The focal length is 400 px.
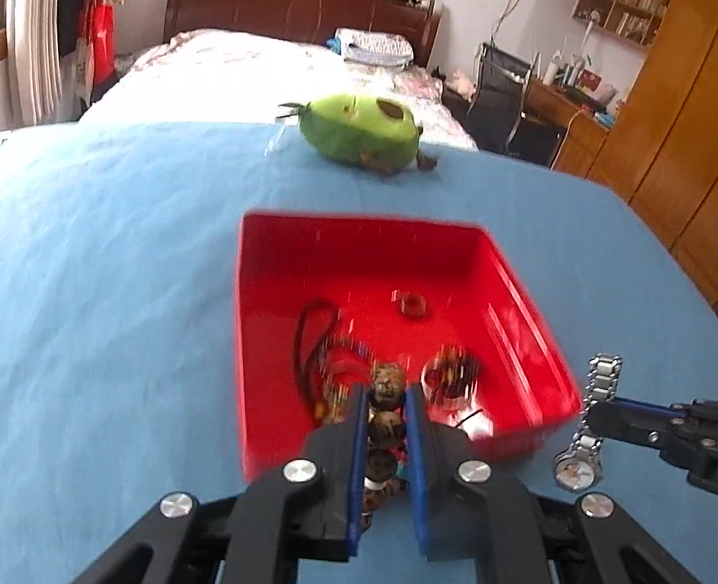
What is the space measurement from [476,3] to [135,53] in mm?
2341

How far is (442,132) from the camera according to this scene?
1.731 metres

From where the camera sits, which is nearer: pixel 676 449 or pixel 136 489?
pixel 676 449

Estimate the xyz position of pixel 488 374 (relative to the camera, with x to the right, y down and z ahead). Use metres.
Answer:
(0.119, 0.077, 0.352)

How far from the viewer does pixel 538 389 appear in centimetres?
32.3

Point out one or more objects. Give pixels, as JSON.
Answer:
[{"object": "bracelet", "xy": [386, 426]}, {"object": "watch", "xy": [576, 471]}]

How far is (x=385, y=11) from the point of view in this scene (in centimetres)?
219.3

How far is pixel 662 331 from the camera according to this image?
18.58 inches

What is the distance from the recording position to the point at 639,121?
1593mm

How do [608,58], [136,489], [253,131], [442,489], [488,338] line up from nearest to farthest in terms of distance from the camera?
[442,489] → [136,489] → [488,338] → [253,131] → [608,58]

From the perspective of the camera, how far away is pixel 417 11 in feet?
7.288

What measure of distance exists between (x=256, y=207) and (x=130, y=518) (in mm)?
354

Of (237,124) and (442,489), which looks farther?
(237,124)

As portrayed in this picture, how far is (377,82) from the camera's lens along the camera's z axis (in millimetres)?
2029

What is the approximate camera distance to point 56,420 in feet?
0.745

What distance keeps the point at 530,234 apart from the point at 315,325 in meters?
0.372

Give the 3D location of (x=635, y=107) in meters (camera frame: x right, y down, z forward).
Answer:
(1.453, -1.006, 1.602)

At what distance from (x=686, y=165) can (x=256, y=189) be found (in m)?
1.930
